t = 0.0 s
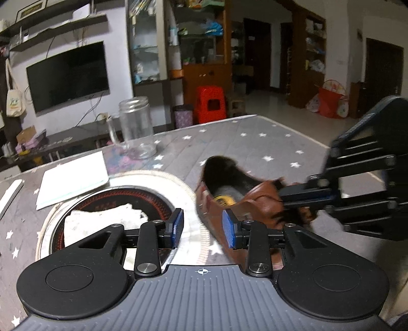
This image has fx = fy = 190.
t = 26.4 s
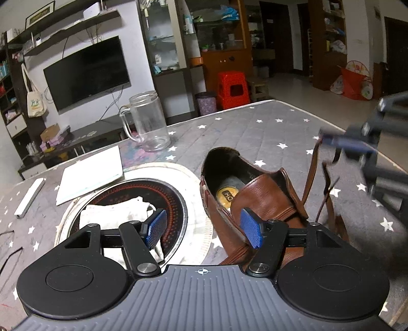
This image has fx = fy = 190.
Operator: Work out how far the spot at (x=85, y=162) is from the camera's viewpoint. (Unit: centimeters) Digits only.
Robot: 48
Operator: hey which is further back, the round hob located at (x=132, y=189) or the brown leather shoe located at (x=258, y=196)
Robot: round hob
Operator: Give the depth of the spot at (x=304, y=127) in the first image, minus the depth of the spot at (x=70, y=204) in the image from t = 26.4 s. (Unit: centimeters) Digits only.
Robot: 213
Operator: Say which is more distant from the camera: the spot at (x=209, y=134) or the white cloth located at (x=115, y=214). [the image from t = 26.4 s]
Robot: spot at (x=209, y=134)
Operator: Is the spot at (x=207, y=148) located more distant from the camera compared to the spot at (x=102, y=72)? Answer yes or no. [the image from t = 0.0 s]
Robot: No
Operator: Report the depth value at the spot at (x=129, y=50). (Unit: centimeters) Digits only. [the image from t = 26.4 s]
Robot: 177
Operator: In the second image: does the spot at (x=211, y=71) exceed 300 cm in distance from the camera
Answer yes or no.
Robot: No
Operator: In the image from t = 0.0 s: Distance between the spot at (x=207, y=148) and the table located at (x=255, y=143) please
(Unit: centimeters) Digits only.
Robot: 14
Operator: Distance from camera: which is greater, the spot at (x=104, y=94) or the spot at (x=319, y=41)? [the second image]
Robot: spot at (x=319, y=41)
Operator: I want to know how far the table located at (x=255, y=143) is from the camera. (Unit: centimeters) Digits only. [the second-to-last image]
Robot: 51
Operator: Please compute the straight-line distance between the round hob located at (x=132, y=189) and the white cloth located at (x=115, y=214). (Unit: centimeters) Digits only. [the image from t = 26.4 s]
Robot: 8
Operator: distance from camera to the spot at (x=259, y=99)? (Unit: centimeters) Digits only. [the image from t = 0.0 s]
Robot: 386
